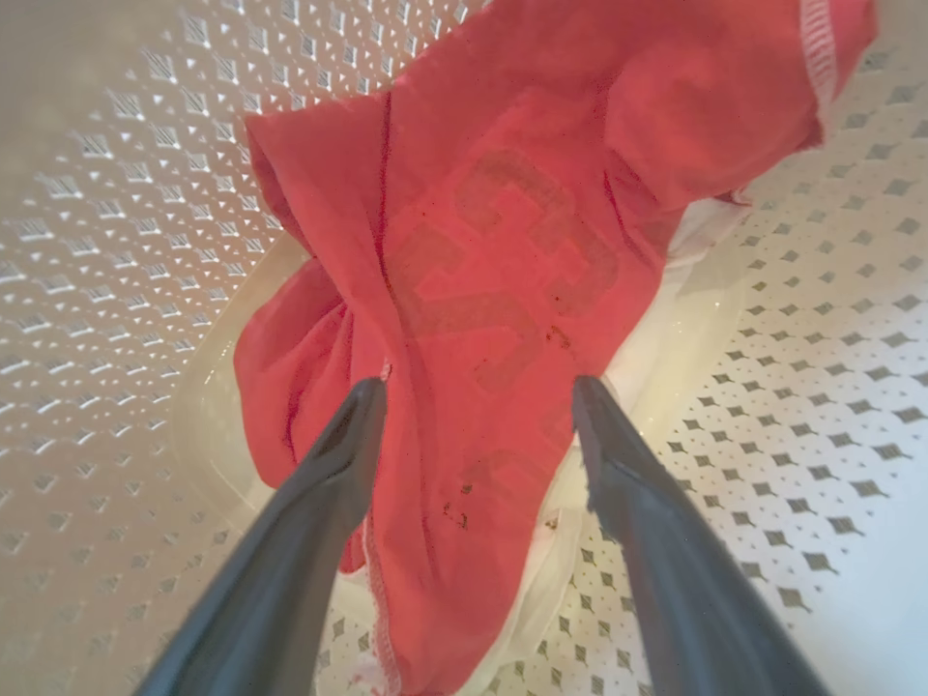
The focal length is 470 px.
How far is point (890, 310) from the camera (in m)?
0.147
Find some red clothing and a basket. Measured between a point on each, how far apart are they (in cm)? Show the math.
Red clothing: pixel (497, 251), depth ~ 17.8 cm
Basket: pixel (845, 388), depth ~ 15.2 cm
Gap across the image ~ 12.4 cm
Depth gap = 17.8 - 15.2 = 2.6 cm
Straight-line distance = sqrt(gap across the image**2 + depth gap**2) = sqrt(12.4**2 + 2.6**2) = 12.7 cm
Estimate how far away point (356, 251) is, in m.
0.163
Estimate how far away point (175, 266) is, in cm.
16.0
